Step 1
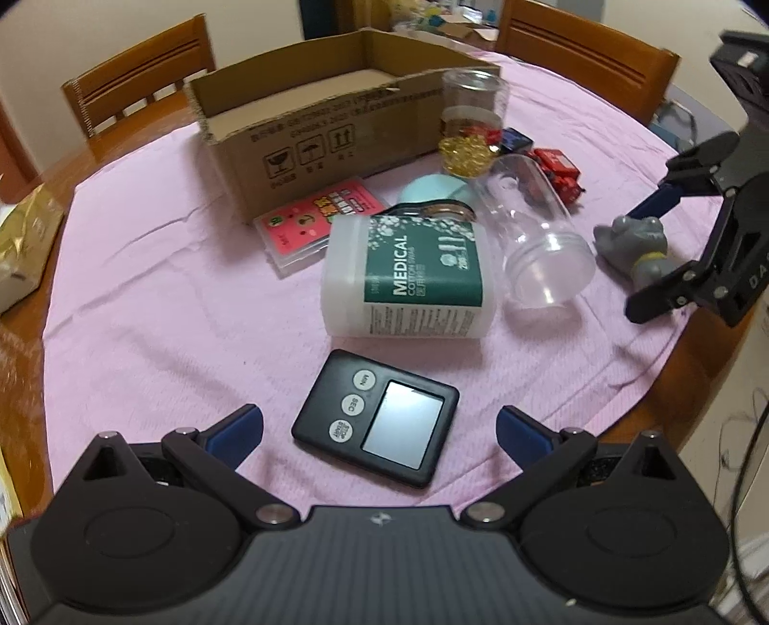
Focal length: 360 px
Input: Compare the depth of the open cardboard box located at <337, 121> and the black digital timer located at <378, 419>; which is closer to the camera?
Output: black digital timer
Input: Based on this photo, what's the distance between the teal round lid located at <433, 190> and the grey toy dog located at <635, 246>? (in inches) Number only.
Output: 5.6
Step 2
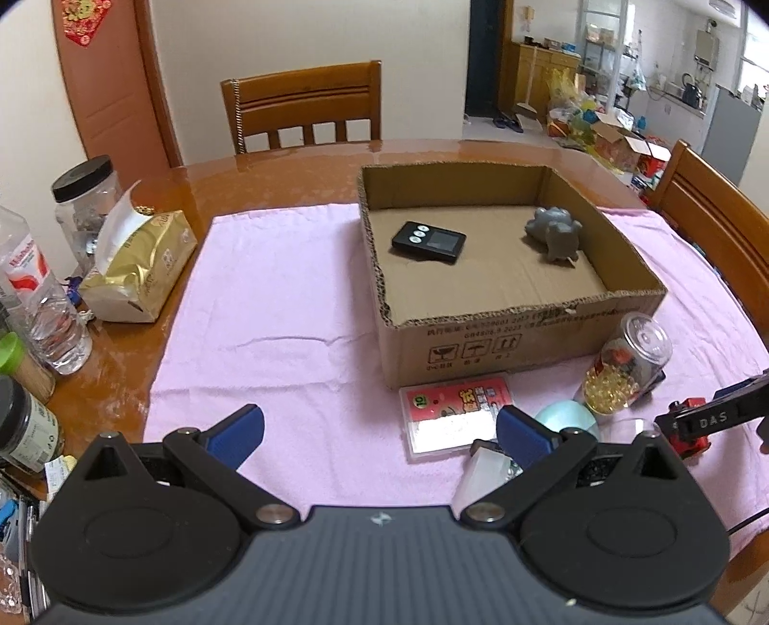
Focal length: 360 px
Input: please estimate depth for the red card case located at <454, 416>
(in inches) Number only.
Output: 9.5
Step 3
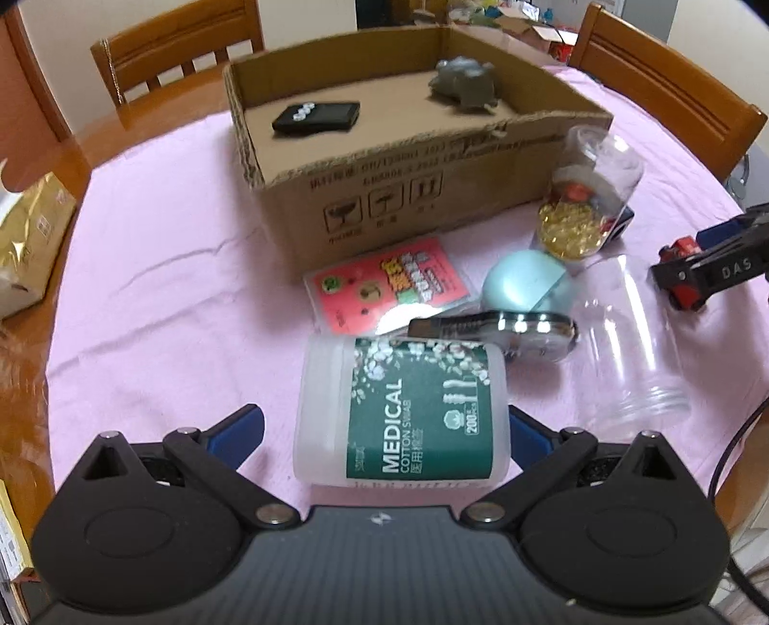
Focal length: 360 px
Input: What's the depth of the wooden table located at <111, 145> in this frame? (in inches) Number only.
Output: 13.0
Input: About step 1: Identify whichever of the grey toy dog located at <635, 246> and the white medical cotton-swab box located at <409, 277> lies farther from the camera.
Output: grey toy dog
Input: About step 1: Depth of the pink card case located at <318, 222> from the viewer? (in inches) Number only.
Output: 9.0
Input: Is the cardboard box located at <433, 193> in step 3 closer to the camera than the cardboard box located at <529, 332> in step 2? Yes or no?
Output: Yes
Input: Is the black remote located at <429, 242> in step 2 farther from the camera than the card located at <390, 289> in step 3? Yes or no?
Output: Yes
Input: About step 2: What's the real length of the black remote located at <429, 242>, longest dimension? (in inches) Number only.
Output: 2.7
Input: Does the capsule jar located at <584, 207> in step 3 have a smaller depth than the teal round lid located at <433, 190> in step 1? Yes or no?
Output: Yes
